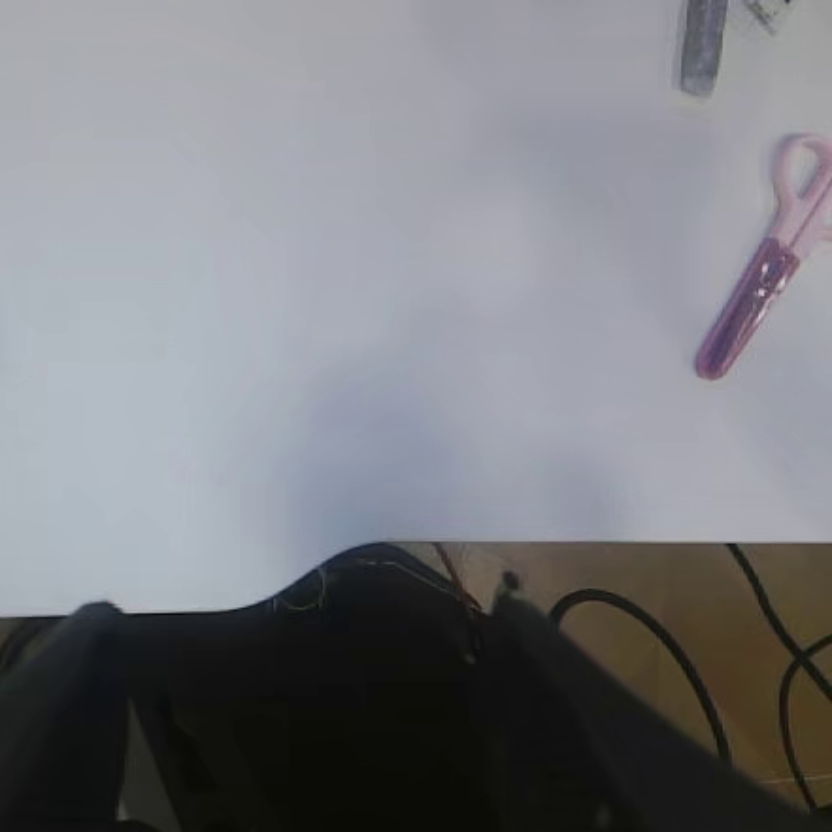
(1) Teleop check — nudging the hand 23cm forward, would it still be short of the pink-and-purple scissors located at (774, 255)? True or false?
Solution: True.
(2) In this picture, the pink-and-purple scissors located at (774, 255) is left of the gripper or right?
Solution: right
